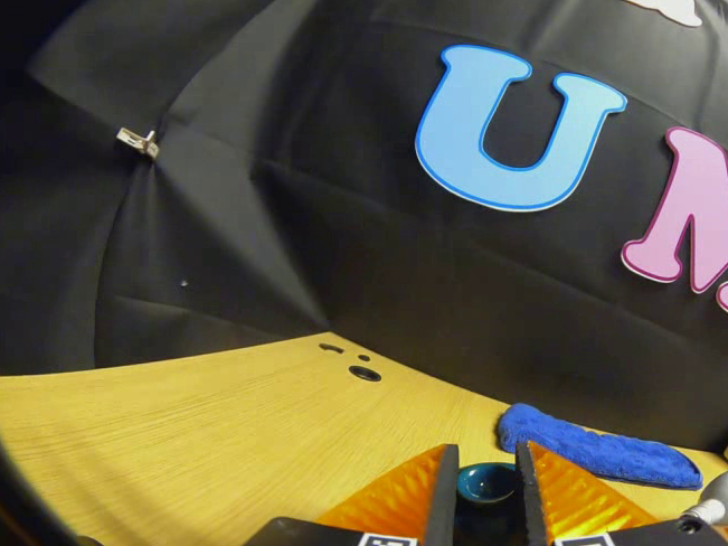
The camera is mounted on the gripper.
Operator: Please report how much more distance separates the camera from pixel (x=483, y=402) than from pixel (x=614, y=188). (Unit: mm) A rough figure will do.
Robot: Approximately 99 mm
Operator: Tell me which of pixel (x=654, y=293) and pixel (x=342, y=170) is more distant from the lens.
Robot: Pixel (x=342, y=170)
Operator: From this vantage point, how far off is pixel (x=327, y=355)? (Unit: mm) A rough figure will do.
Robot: Approximately 593 mm
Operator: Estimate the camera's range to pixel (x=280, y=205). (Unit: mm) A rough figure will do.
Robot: Approximately 673 mm
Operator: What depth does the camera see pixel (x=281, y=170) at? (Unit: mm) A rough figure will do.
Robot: Approximately 667 mm
